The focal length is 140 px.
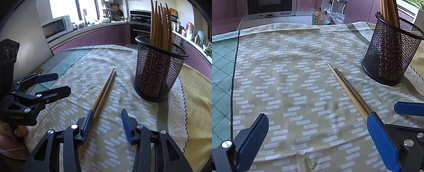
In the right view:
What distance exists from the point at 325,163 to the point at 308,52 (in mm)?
188

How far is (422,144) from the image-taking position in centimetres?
9.7

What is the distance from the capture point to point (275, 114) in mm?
160

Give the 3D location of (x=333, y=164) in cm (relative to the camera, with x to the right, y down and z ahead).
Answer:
(1.6, 8.0, 12.9)

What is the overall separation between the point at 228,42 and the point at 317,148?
26.6cm

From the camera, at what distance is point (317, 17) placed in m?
1.73

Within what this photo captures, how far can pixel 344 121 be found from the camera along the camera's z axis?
0.542 feet

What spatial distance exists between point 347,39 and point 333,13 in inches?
61.49

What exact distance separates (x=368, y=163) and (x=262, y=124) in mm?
114

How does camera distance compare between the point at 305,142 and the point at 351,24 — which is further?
the point at 351,24

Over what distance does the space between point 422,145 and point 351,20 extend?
1.41m

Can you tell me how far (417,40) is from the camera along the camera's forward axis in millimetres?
156

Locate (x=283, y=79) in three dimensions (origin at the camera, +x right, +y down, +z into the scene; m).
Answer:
(-0.050, -0.009, 0.200)

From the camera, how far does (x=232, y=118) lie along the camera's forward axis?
0.14 meters

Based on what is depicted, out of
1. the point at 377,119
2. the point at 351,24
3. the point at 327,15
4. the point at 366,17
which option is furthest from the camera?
the point at 327,15

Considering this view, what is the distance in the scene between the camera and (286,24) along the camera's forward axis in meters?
0.30

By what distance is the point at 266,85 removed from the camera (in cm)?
18.8

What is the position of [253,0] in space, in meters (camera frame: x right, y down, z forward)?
(-1.033, -1.346, 1.791)

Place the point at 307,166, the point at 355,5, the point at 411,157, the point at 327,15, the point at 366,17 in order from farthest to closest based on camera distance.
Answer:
the point at 327,15 → the point at 355,5 → the point at 366,17 → the point at 307,166 → the point at 411,157

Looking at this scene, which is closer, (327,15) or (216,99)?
(216,99)

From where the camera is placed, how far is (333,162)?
130 millimetres

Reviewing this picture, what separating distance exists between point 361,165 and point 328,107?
3.27 inches

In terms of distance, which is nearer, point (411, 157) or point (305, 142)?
point (411, 157)
